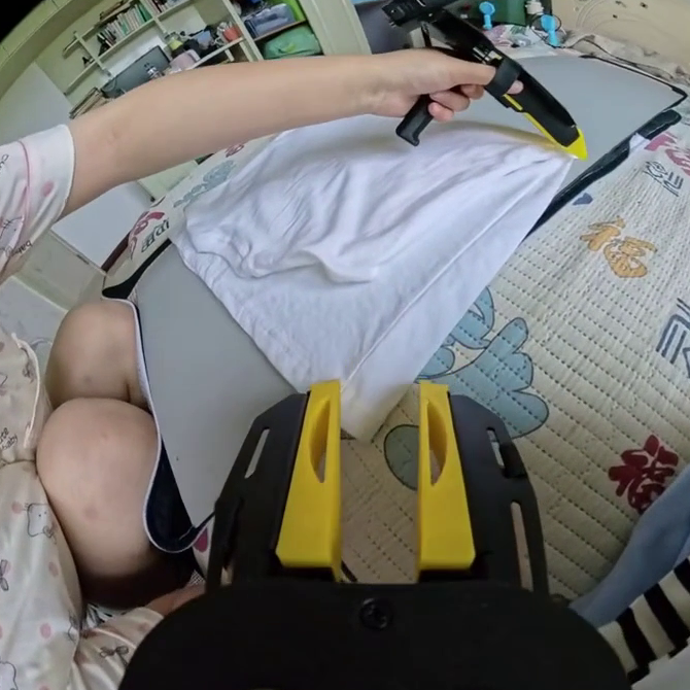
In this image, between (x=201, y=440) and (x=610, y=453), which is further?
(x=201, y=440)

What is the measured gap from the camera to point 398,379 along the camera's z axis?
0.958 feet

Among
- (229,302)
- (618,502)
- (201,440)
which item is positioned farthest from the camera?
(229,302)

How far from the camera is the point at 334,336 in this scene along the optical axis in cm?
33.2

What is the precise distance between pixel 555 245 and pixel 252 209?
1.709 feet

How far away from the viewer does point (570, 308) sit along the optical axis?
0.837 ft

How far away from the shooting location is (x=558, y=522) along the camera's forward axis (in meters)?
0.176

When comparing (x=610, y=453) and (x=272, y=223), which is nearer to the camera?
(x=610, y=453)

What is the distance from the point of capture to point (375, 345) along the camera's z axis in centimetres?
30.3

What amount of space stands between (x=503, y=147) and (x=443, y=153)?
0.323 ft

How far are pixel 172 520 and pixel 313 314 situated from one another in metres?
0.357

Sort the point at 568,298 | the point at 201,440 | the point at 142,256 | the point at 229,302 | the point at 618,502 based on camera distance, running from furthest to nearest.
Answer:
1. the point at 142,256
2. the point at 229,302
3. the point at 201,440
4. the point at 568,298
5. the point at 618,502

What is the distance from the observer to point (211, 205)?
633 millimetres

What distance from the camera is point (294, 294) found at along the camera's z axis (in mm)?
383

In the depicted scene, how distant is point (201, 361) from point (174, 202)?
2.918 feet

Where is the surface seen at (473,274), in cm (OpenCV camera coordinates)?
(13.8, -8.1, 29.9)

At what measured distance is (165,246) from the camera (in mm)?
709

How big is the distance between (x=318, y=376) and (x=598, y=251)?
1.228ft

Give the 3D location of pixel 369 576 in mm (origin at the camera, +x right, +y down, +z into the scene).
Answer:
(17, 214, 217)

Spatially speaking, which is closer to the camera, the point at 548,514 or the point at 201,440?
the point at 548,514

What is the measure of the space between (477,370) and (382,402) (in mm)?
101

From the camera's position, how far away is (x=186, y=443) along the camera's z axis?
14.15 inches

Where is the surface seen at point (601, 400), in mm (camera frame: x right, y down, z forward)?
(244, 43, 205)
